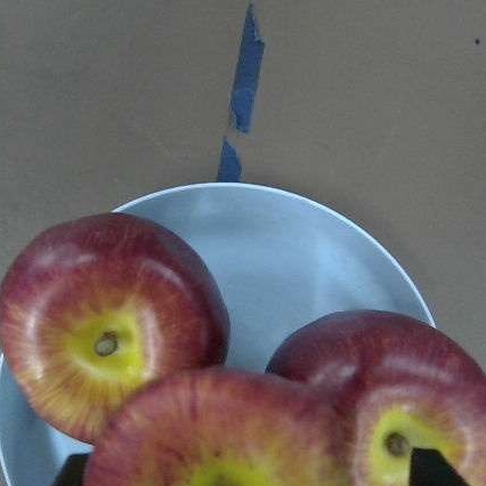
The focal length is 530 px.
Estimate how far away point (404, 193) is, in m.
0.22
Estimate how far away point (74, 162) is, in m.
0.22
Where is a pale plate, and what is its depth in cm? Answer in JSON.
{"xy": [289, 261], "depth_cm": 22.4}
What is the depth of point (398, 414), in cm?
16.1
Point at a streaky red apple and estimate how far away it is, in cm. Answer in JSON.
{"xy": [111, 305], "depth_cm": 15.7}
